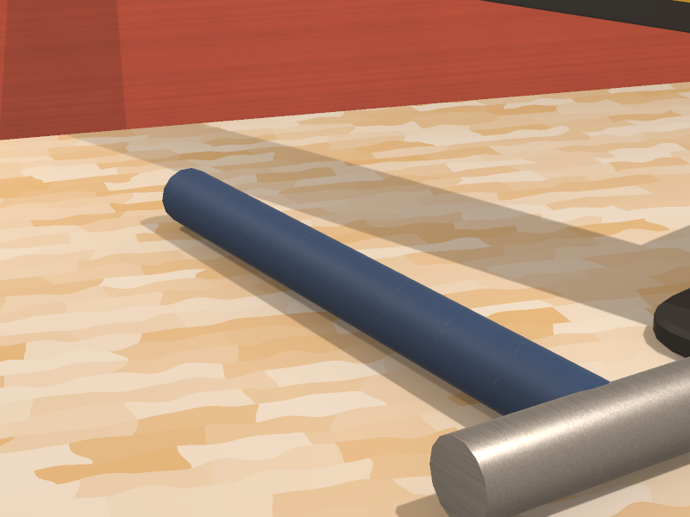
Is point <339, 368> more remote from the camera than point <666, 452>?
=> yes
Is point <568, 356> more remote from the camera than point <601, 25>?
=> no
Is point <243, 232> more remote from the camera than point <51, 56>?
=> no
